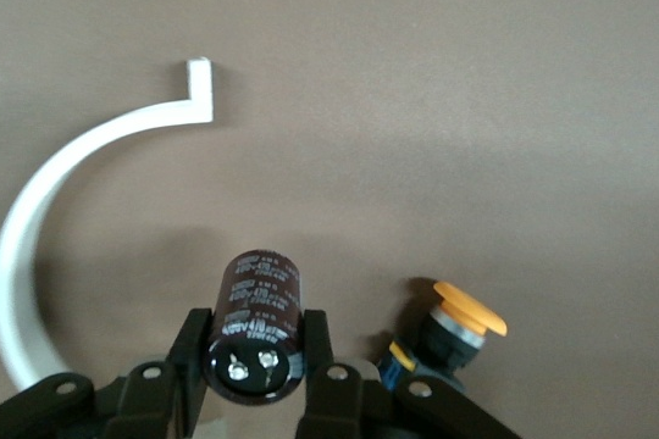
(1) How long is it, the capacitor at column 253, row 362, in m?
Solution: 0.051 m.
